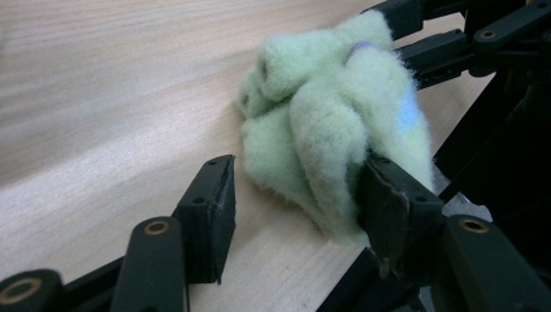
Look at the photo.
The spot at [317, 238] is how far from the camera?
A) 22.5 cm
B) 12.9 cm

B

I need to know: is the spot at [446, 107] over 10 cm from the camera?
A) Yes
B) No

A

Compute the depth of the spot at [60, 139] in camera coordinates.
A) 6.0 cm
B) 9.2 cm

B

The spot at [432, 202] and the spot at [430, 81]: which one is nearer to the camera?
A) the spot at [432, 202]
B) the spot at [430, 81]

A

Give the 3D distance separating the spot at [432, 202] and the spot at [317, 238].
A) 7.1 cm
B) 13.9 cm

A

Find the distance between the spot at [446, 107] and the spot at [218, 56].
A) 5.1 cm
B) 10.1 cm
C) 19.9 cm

C

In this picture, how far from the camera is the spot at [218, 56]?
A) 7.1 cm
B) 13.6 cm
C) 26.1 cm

B

